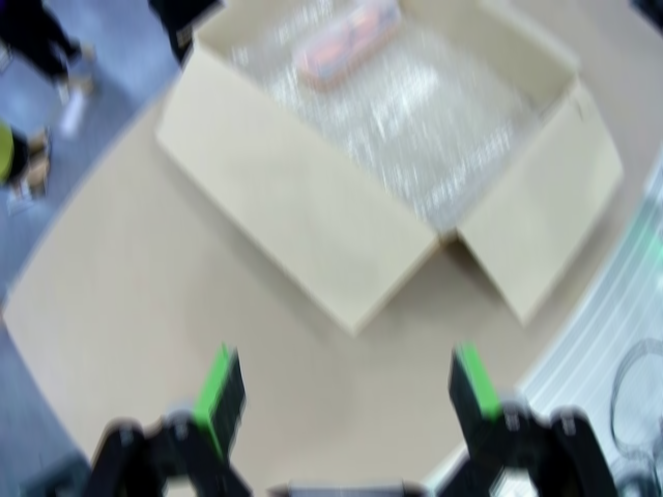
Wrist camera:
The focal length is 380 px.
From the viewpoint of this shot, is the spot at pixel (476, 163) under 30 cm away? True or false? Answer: False.
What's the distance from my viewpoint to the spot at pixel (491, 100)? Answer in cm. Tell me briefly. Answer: That's 41.5 cm.
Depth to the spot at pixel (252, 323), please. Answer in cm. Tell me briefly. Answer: It's about 40.5 cm away.
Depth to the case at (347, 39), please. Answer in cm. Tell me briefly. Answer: Approximately 41.8 cm.
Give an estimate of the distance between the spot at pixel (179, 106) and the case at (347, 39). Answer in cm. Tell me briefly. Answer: 22.0 cm or so.
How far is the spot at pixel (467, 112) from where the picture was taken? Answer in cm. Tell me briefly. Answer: The spot at pixel (467, 112) sits about 41.5 cm away.
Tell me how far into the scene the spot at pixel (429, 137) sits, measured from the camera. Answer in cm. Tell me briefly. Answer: Around 41.4 cm.
